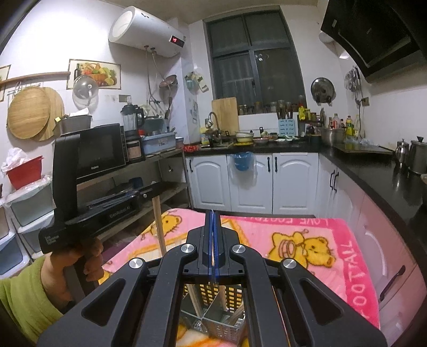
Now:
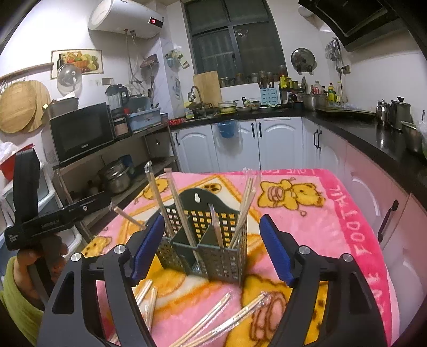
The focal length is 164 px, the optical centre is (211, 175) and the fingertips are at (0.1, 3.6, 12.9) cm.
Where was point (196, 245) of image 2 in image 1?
[201, 316]
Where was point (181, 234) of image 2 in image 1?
[188, 302]
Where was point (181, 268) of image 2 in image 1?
[182, 323]
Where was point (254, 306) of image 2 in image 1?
out of view
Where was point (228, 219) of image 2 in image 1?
[235, 291]
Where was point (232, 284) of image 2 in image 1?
[230, 343]
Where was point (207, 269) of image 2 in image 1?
[208, 330]
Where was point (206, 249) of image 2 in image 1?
[210, 322]
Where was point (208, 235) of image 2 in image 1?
[214, 305]
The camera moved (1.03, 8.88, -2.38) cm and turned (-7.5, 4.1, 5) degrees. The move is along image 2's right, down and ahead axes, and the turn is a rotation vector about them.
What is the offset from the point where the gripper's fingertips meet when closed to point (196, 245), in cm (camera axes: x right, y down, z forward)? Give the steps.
Same point in image 1: (201, 316)
Lens distortion: too large to triangulate
Estimated depth: about 28.5 cm
Right of the camera: about -2.9 cm
Down from the camera: about 13.0 cm
From the fingertips = (right, down, depth) - fingertips = (-2.9, 13.0, 28.5) - (0.1, 3.6, 12.9) = (-3.0, 9.4, 15.6) cm
Would the fingertips close on that exact spot? no
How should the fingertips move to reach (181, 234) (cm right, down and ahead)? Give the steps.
Same point in image 1: (188, 302)
Lens distortion: too large to triangulate
Estimated depth: about 27.4 cm
Right of the camera: about -5.4 cm
Down from the camera: about 10.5 cm
From the fingertips = (right, down, depth) - fingertips = (-5.4, 10.5, 27.4) - (0.1, 3.6, 12.9) = (-5.5, 6.9, 14.5) cm
Would the fingertips close on that exact spot? no
